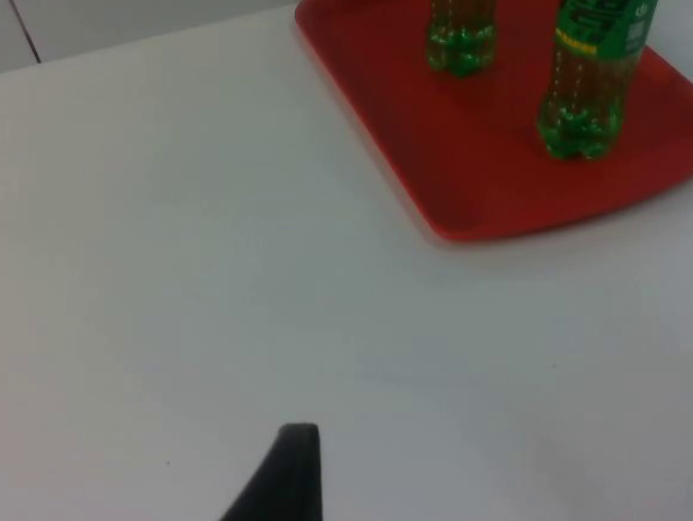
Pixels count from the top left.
**Checking: how far is the spot at pixel (8, 439) from my camera right now?**
around 44.9 centimetres

**Checking: how far is the spot at pixel (576, 394) from my camera right now?**
around 44.6 centimetres

**Checking: how far is the spot at pixel (564, 165) from my camera right now?**
around 57.0 centimetres

**Checking: how far is the spot at pixel (667, 426) from my camera right now?**
around 43.0 centimetres

**Checking: how far is the spot at pixel (254, 277) from my camera right now?**
around 52.0 centimetres

**Checking: how far is the spot at pixel (597, 453) from my camera right now?**
around 42.2 centimetres

**Could you estimate how far the spot at pixel (461, 219) is from the camera?**
around 53.8 centimetres

